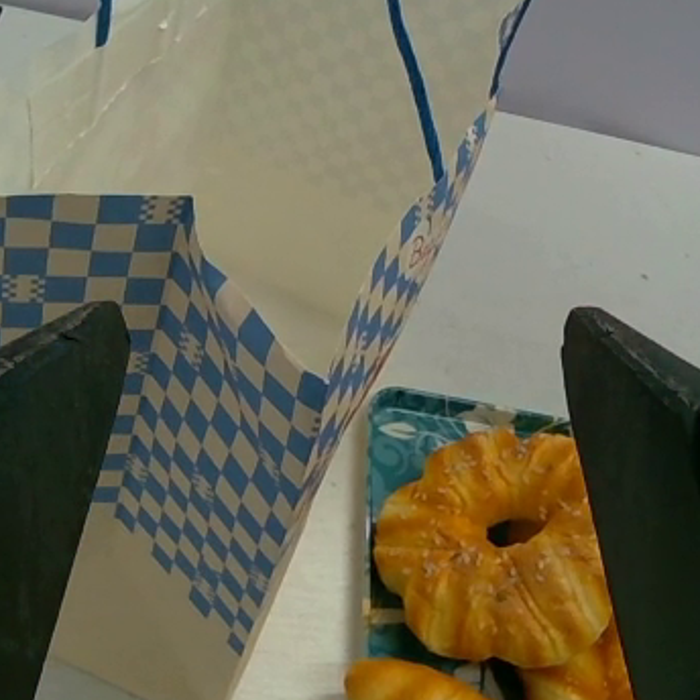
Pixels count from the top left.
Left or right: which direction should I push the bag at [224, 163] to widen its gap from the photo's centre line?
Left

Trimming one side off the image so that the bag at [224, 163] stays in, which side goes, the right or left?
Right

